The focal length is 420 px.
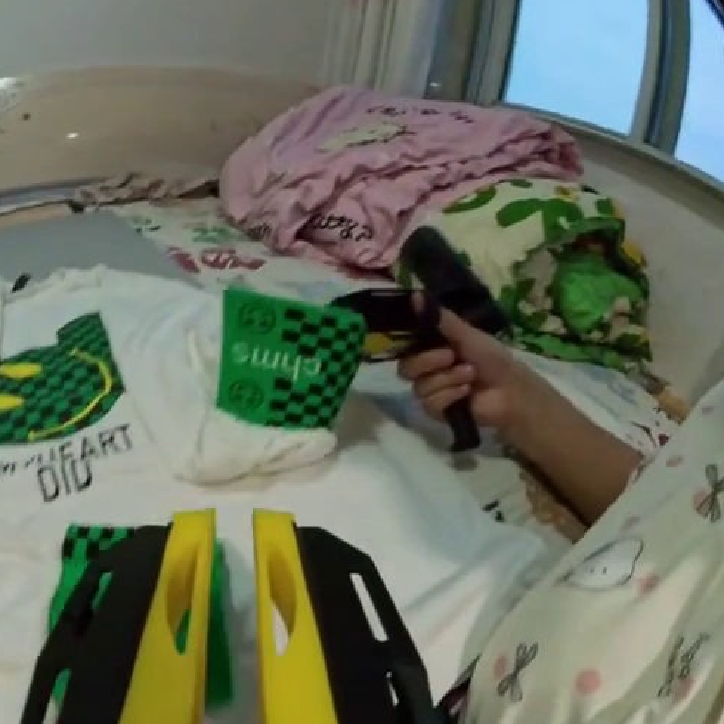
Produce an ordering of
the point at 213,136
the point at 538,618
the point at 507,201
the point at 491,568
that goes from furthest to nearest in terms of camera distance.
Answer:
the point at 213,136 > the point at 507,201 > the point at 491,568 > the point at 538,618

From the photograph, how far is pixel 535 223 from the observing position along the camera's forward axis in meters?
1.187

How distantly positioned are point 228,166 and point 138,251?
3.066ft

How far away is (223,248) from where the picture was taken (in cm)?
128.7

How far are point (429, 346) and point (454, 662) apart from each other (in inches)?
11.86

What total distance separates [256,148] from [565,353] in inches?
58.40

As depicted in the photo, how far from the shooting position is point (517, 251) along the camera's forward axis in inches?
46.14

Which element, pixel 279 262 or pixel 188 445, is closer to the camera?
pixel 188 445

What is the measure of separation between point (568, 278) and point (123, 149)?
2.718 metres

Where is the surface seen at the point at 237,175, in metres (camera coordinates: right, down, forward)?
(-0.491, -0.864, 1.798)

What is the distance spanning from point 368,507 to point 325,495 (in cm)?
4.9

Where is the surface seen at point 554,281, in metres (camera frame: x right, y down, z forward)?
(0.610, -0.281, 1.316)

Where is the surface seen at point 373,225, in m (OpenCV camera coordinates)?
(0.051, -0.437, 1.366)

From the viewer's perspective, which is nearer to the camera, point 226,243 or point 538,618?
point 538,618

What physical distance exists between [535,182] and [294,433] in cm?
132.4

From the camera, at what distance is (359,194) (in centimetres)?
139.6

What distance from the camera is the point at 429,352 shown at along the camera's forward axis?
17.43 inches

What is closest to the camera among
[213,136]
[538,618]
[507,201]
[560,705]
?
[560,705]

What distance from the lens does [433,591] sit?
14.40 inches

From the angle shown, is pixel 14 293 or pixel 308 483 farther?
pixel 14 293

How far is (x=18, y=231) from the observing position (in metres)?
1.353

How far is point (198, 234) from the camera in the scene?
144.0 centimetres

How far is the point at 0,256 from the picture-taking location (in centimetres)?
104.1
